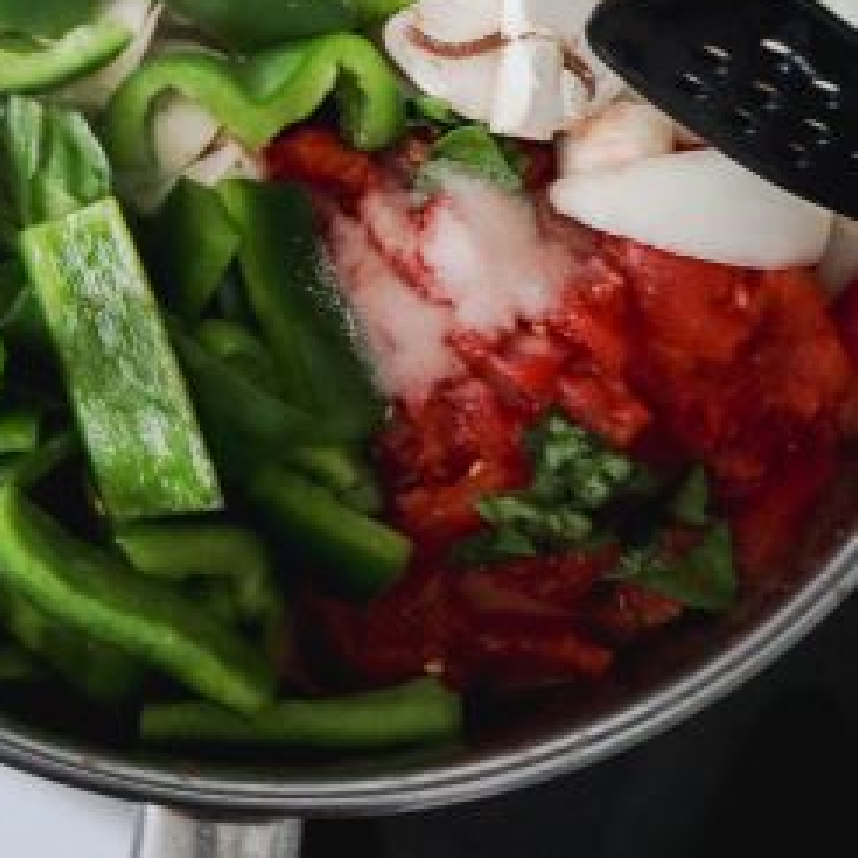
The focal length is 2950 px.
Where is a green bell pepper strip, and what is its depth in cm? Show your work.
Location: (120, 365)
Edge pixels: (64, 215), (173, 513)
Size in the image = √((173 − 64)² + (513 − 215)²) = 317 px
Physical size ≈ 6.3 cm
Distance = focal length × physical size / size in the image = 2950 × 6.3 / 317 = 58.6 cm
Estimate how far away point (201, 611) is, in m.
0.59
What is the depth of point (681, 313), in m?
0.62
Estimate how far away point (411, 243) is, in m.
0.63
